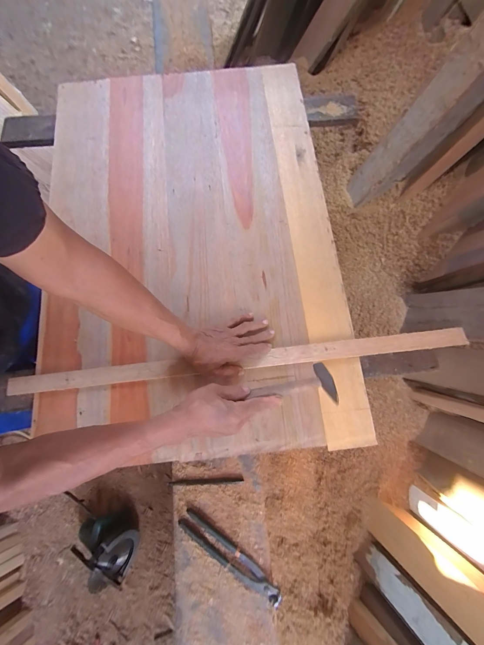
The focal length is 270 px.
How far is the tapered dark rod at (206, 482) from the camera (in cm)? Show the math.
Edges: (169, 483), (243, 480)
Real span ≈ 15.0 cm
Apparent span = √((243 − 169)² + (483 − 480)²) = 74 px
Distance = focal length × real span ÷ apparent span = 270 × 15.0 ÷ 74 = 54.7 cm
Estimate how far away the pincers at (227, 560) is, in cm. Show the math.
Edges: (184, 515), (280, 602)
Real span ≈ 24.2 cm
Apparent span = √((280 − 184)² + (602 − 515)²) = 130 px
Distance = focal length × real span ÷ apparent span = 270 × 24.2 ÷ 130 = 50.3 cm
